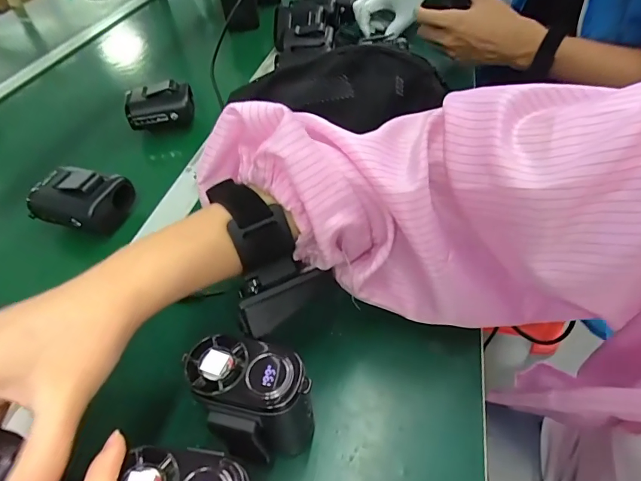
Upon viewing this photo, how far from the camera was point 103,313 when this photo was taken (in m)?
0.210

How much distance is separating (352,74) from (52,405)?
1.350 ft

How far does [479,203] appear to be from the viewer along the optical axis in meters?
0.246

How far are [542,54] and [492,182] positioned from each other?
41.4 cm

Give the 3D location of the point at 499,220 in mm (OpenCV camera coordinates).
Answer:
(104, -12, 240)

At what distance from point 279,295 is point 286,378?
59mm

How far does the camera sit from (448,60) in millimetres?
588

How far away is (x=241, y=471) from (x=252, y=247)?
0.383ft

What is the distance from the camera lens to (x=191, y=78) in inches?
47.71

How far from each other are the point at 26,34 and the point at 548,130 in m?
1.313

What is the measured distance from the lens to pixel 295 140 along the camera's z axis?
0.766 feet

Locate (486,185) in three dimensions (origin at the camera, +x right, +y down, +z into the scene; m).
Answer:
(0.095, -0.031, 0.238)

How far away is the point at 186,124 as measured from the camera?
0.574 meters

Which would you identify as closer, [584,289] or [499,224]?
[584,289]

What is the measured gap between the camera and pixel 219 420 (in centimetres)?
22.5

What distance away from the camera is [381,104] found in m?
0.486

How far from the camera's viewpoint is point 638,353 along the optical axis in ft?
0.862

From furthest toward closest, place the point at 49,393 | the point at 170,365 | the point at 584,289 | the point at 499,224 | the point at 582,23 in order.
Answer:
the point at 582,23, the point at 170,365, the point at 499,224, the point at 584,289, the point at 49,393

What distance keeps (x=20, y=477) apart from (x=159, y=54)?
1.175 metres

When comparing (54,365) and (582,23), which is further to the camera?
(582,23)

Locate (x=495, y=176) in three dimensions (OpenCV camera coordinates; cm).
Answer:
(9.8, -3.6, 23.2)

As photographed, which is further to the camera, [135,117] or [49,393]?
[135,117]

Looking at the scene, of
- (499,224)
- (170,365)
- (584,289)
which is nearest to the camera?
(584,289)
